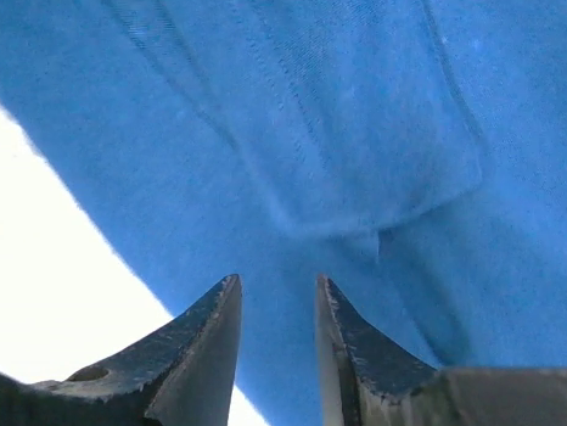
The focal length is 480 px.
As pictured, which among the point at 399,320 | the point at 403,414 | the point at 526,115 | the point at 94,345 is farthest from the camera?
the point at 94,345

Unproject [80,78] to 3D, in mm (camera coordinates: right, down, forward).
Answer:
(-74, -49, 176)

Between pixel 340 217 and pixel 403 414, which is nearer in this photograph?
pixel 403 414

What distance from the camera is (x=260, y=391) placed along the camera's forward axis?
203 mm

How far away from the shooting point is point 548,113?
16.0 cm

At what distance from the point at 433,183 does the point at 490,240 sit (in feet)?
0.108

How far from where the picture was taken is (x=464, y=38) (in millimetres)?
155

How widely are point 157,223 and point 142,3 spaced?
0.078 meters

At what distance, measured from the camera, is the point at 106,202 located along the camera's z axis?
0.186m

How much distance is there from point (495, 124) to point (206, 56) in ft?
0.329

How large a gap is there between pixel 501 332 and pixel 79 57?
0.190 metres

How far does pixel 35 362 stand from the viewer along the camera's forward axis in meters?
0.230

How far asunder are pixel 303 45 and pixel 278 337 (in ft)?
0.365

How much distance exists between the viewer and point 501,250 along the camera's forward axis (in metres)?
0.176

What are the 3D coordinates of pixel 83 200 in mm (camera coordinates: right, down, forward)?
(-78, -5, 187)

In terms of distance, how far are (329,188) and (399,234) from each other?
37 millimetres

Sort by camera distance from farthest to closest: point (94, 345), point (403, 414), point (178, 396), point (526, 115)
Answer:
point (94, 345)
point (526, 115)
point (178, 396)
point (403, 414)

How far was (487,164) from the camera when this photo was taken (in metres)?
0.166

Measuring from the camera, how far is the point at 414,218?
0.565 ft

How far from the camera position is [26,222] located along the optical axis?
0.685ft

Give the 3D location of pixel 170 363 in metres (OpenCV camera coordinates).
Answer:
(-0.019, 0.025, 0.080)

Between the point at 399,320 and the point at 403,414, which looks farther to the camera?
the point at 399,320
